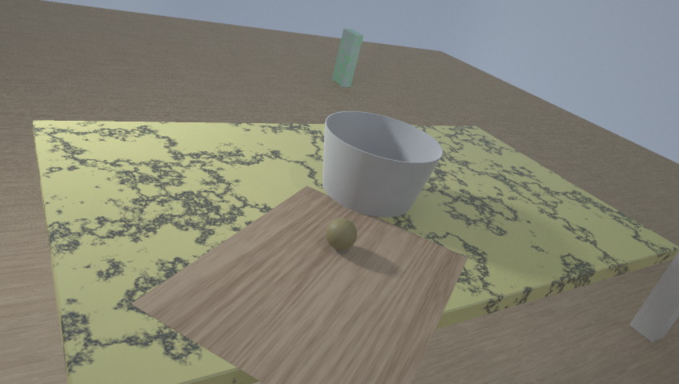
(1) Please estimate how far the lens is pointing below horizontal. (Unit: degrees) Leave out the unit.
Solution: 27
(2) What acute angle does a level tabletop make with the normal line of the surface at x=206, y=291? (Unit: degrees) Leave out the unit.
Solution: 90
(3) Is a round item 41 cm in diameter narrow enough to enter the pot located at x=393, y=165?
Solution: No
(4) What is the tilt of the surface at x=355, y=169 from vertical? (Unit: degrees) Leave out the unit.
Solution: 10
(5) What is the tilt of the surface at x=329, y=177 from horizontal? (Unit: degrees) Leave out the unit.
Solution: 79
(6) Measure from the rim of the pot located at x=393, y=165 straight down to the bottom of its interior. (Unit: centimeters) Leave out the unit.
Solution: 10
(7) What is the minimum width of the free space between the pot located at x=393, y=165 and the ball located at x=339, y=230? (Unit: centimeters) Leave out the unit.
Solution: 8
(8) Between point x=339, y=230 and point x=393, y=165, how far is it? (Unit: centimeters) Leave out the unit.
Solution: 14
